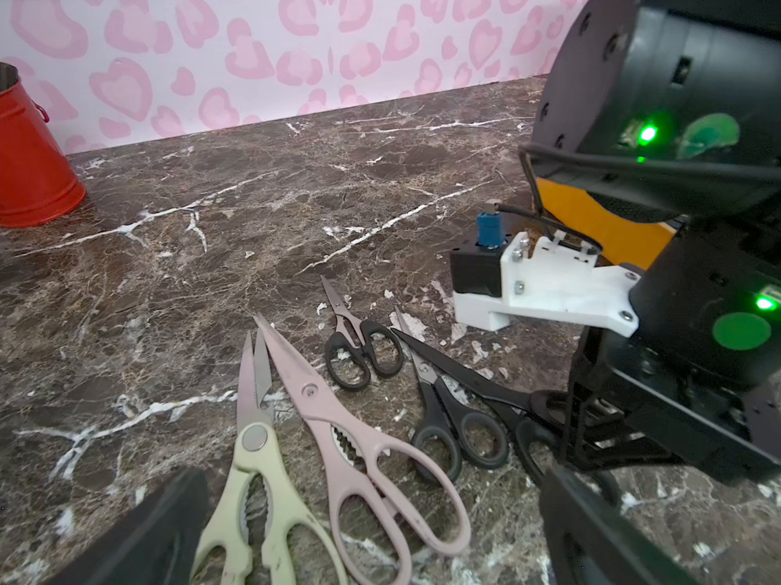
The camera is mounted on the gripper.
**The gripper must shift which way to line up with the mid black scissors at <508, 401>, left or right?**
From what I can see, right.

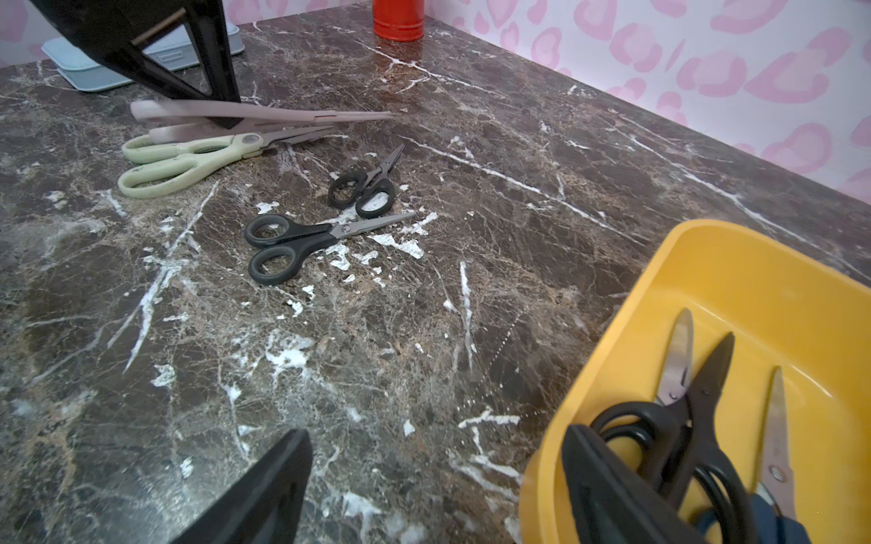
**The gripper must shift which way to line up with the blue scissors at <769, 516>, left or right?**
From what I can see, right.

